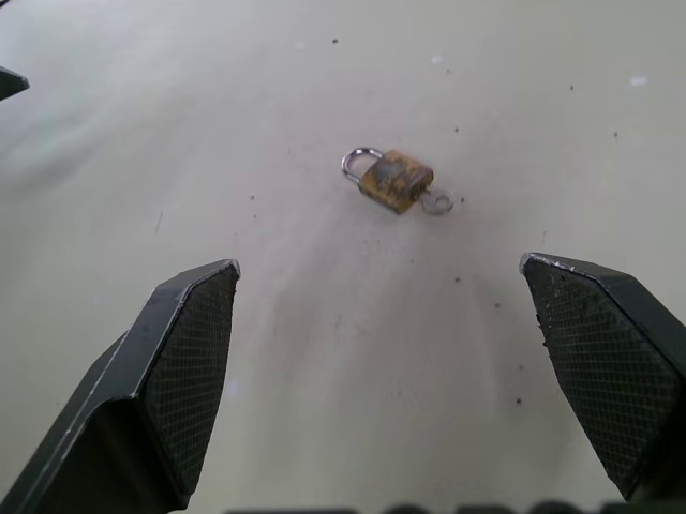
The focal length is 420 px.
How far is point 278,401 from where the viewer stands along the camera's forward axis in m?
0.119

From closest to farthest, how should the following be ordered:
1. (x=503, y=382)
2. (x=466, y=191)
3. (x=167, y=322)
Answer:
(x=167, y=322)
(x=503, y=382)
(x=466, y=191)

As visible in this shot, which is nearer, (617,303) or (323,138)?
(617,303)

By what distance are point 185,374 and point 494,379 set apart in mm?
74

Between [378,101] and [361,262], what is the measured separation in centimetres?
7.6

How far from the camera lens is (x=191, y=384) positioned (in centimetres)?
7.0

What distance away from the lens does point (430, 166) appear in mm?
150

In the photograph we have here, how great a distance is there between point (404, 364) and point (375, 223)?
1.99 inches

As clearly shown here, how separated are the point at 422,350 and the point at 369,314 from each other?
0.020 m

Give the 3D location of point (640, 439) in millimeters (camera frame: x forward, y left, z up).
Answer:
(61, -45, -27)

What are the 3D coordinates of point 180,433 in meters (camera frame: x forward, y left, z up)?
(0.065, 0.024, -0.028)

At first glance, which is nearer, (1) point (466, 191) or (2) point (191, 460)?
(2) point (191, 460)

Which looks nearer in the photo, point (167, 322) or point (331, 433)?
point (167, 322)

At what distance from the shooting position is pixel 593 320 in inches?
2.92

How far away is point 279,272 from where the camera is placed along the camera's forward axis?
145 mm

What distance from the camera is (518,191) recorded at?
136mm

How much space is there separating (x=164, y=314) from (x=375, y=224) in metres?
0.089

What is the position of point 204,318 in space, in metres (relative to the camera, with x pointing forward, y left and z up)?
(0.078, 0.025, -0.011)

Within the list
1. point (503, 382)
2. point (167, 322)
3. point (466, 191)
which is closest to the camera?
point (167, 322)

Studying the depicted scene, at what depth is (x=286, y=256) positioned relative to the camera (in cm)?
14.7

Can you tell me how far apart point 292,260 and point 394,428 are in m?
0.065

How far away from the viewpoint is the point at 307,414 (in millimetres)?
114

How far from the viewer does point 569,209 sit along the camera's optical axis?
0.421 feet
